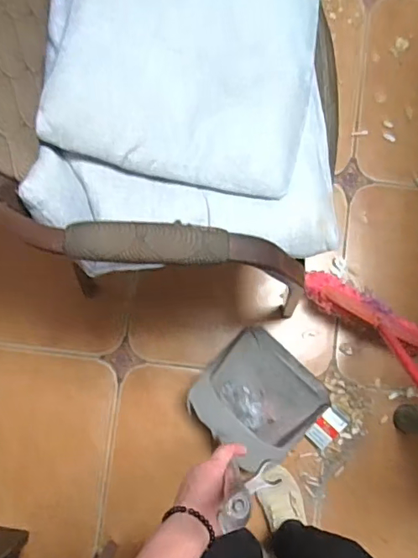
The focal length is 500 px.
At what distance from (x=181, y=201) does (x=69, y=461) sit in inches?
29.64

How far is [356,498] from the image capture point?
1133 millimetres

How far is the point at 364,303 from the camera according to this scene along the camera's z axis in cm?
109.8

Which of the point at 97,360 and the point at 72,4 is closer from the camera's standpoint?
the point at 72,4

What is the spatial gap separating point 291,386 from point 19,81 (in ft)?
2.712

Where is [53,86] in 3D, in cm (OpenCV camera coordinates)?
(-21.1, -25.9, 71.0)

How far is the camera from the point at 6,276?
1222mm

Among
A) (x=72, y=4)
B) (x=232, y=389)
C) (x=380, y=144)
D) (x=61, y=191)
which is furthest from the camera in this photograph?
(x=380, y=144)

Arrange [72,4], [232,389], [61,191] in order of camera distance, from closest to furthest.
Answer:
[61,191]
[72,4]
[232,389]

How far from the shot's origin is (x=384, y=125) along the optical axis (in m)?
1.287

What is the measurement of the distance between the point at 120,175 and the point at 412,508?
996mm

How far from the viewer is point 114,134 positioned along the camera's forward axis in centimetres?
71.8

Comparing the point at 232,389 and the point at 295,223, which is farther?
the point at 232,389

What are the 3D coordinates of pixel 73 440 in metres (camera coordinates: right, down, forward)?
(-0.323, 0.386, 1.175)

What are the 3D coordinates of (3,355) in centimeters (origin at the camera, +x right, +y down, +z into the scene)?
(-49.9, 18.6, 121.7)

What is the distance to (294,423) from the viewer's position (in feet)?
3.765

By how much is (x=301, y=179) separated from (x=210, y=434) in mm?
599

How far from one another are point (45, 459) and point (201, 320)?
0.500 meters

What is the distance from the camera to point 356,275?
4.140ft

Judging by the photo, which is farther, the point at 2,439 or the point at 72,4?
the point at 2,439

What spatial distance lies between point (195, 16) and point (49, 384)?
2.802 ft

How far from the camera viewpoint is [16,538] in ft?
3.642

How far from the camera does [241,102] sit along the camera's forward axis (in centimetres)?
73.9
